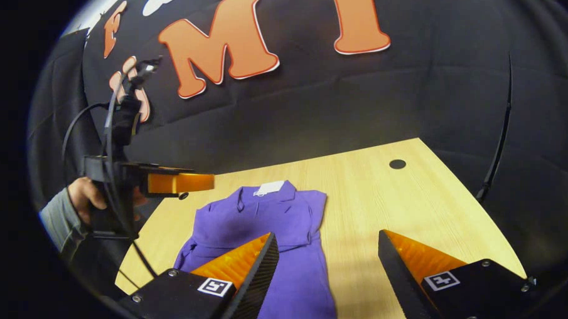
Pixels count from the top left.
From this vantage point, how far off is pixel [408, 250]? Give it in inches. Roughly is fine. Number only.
4
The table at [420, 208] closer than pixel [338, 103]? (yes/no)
yes
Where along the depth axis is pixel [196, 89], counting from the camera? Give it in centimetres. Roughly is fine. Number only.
58
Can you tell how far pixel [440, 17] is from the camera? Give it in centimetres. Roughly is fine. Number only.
30
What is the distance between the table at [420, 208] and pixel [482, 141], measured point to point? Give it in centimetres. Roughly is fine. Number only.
47
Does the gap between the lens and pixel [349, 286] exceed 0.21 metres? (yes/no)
yes
